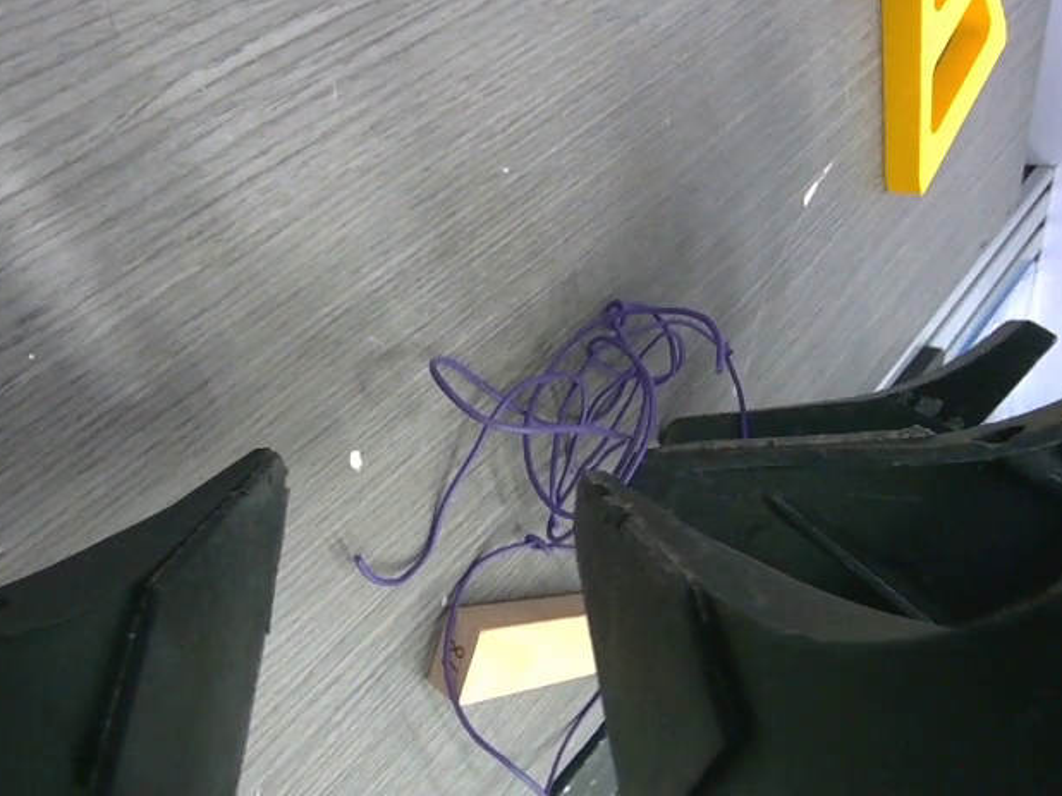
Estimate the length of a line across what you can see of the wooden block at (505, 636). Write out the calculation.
Physical size ≈ 2.9 cm
Opposite edges: (499, 603), (517, 691)
Size in pixels = √((517 − 499)² + (691 − 603)²) = 90 px
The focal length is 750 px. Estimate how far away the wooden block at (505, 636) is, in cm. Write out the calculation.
Distance = focal length × physical size ÷ size in pixels = 750 × 2.9 ÷ 90 = 24.2 cm
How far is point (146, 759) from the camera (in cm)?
8.0
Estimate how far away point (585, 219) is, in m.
0.214
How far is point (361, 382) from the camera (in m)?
0.177
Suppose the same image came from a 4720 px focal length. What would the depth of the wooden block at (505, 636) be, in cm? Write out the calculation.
Distance = focal length × physical size ÷ size in pixels = 4720 × 2.9 ÷ 90 = 152.1 cm
